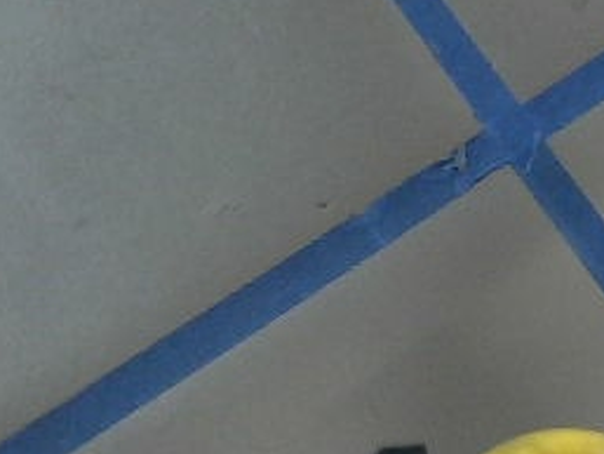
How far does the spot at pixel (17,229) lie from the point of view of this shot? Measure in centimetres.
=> Its depth is about 25.5 cm.
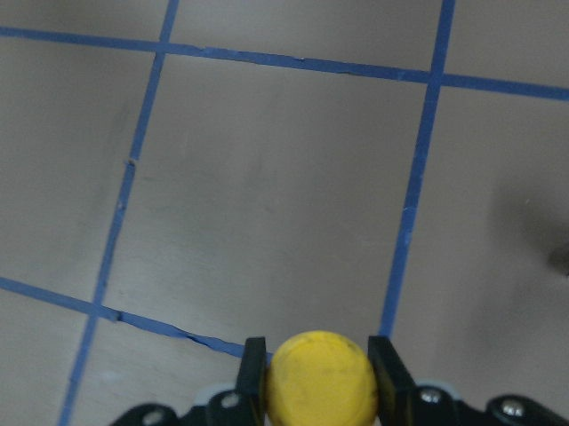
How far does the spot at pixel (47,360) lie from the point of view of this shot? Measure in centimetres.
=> Its depth is about 35.5 cm.
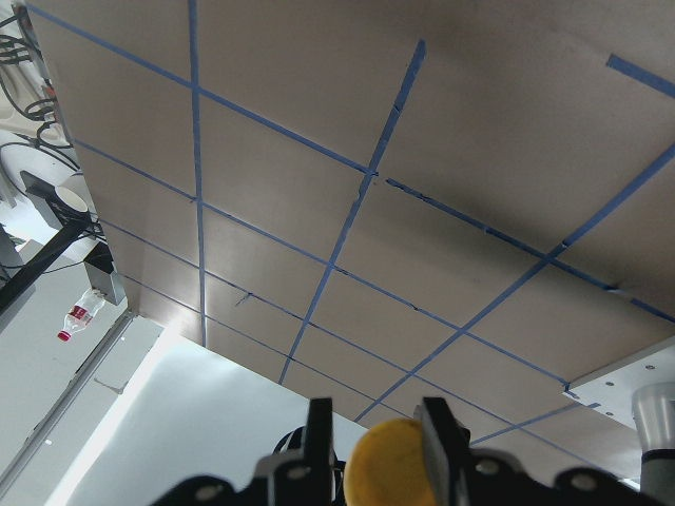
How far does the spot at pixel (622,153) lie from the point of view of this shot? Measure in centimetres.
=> Its depth is about 44.9 cm.
